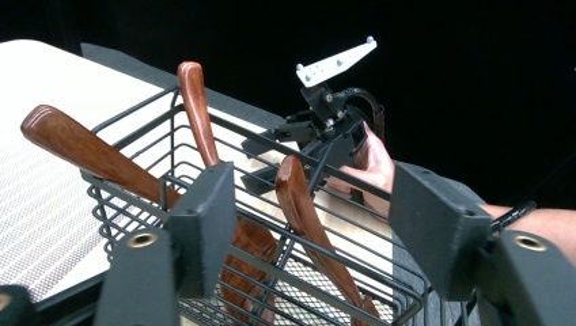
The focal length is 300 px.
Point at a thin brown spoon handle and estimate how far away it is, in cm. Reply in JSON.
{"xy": [50, 129], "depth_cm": 11.3}
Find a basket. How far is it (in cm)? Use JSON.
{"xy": [148, 131], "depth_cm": 17.6}
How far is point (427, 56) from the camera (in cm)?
108.4
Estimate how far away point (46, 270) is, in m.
0.22
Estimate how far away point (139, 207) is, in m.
0.13
